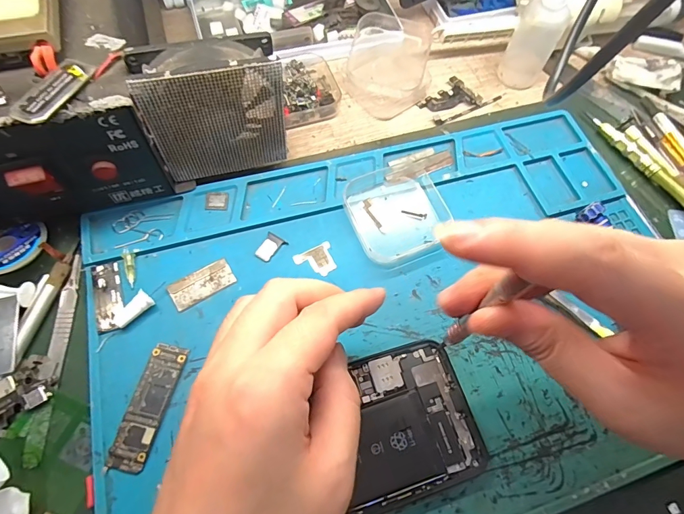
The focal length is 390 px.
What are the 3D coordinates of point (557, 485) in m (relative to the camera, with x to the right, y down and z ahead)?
(0.115, 0.122, 0.206)

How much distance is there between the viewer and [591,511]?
20.3 centimetres

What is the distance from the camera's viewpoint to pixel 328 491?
5.38 inches

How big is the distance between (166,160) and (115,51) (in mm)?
62

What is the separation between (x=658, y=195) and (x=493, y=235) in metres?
0.270

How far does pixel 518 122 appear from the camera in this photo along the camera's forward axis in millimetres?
311

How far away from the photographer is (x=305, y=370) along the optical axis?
0.143 m

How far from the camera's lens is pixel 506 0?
1.213 feet

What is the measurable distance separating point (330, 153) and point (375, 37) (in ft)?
0.376

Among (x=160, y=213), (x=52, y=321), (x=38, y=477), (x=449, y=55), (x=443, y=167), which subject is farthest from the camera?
(x=449, y=55)

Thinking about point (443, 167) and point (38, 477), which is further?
point (443, 167)

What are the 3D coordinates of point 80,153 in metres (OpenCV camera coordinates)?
(-0.139, -0.055, 0.206)

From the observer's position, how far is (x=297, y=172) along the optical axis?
28.0 centimetres

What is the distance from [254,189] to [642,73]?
0.343 meters

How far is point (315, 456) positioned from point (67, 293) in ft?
0.615

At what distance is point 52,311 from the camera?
0.226 metres

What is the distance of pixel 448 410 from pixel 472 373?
28mm

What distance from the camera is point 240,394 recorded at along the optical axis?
0.429 ft

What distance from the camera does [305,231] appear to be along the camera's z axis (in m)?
0.262

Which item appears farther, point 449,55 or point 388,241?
point 449,55

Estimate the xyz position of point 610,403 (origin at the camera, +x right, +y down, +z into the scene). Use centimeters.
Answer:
(9.8, 5.3, 14.0)

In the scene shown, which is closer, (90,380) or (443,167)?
(90,380)

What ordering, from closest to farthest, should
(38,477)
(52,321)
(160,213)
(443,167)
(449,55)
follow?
(38,477)
(52,321)
(160,213)
(443,167)
(449,55)
